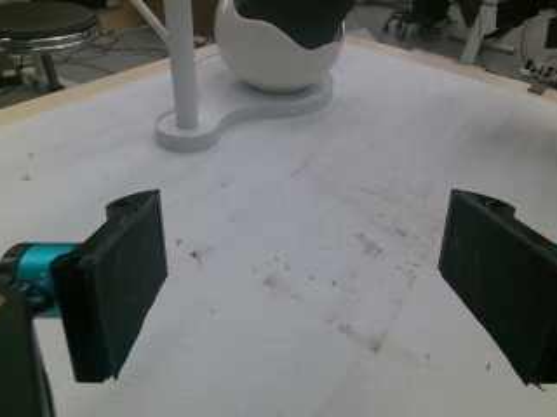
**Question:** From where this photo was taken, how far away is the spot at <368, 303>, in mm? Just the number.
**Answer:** 226

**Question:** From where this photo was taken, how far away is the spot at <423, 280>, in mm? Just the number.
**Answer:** 243

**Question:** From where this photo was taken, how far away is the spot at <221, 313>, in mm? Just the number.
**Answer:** 211

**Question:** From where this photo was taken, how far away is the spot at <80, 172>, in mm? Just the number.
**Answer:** 296

